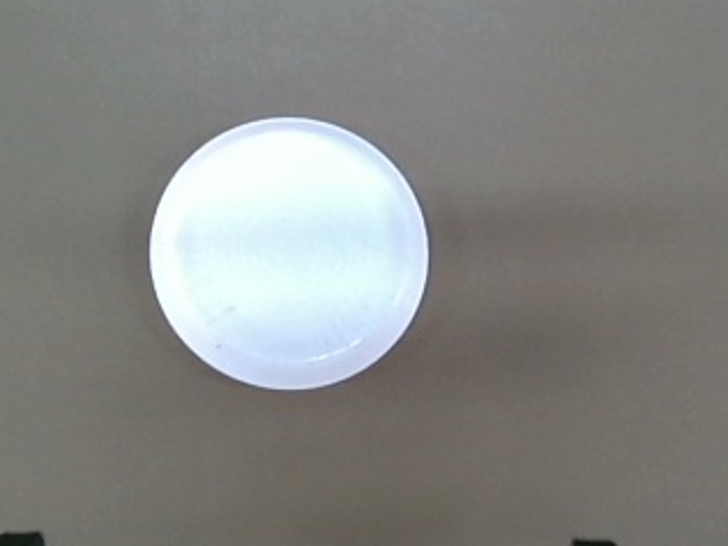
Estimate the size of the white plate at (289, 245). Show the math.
Real size ~ 18.5 cm
Edges: (150, 253), (427, 253)
Size in pixels = 427 - 150 = 277 px
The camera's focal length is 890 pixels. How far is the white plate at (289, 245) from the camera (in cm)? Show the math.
Distance = focal length * real size / size in pixels = 890 * 18.5 / 277 = 59.4 cm
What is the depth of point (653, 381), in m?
0.635
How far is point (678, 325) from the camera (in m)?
0.628
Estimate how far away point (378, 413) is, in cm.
63.4
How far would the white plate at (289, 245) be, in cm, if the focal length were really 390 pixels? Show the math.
Distance = focal length * real size / size in pixels = 390 * 18.5 / 277 = 26.0 cm
